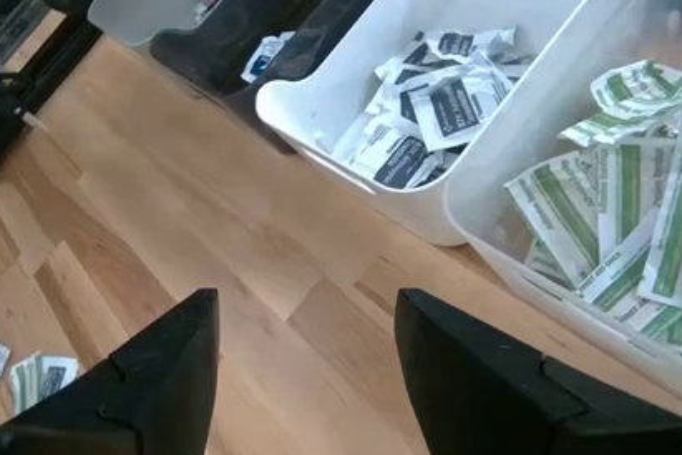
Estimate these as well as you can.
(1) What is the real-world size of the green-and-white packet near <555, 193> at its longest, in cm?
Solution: 5.0 centimeters
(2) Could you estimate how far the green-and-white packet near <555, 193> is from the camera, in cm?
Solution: 24.5 centimeters
